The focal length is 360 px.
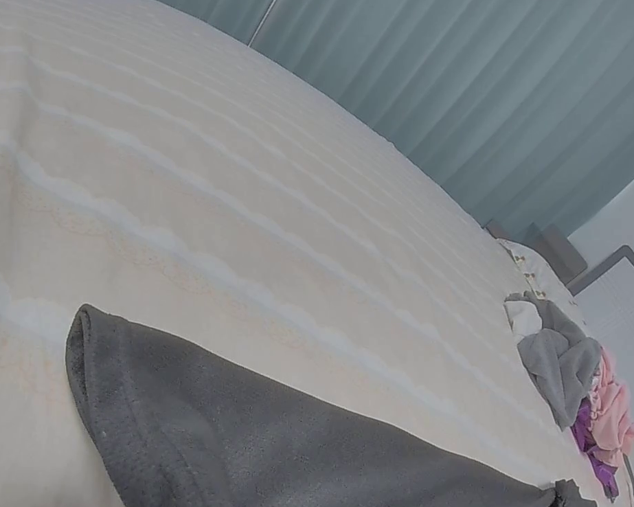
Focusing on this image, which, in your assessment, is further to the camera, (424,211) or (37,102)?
(424,211)

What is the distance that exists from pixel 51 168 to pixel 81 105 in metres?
0.098

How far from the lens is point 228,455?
10.7 centimetres

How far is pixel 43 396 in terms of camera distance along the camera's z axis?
0.082 meters

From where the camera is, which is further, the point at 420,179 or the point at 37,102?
the point at 420,179

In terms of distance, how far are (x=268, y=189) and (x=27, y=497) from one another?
274 millimetres

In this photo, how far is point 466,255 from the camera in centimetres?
72.7

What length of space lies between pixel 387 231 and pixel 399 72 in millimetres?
1257

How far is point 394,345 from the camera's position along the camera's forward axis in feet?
0.852

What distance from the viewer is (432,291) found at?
40.3cm

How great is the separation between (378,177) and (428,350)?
400 mm

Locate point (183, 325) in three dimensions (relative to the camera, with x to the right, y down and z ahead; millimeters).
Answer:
(-56, 30, 142)

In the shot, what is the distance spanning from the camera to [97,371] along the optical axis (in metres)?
0.094

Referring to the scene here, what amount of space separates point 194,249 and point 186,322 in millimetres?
51

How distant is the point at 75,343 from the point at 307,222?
223 millimetres

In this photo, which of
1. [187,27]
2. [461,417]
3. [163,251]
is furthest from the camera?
[187,27]

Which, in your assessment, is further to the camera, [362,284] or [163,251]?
[362,284]

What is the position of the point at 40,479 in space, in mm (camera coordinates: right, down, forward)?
(-74, 61, 64)

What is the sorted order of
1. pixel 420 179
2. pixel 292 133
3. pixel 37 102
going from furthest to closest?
pixel 420 179 → pixel 292 133 → pixel 37 102

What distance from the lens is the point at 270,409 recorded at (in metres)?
0.135

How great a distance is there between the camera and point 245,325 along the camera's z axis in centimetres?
16.9

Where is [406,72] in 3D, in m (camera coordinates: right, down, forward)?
(0.380, -0.717, 1.452)

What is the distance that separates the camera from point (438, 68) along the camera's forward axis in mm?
1444
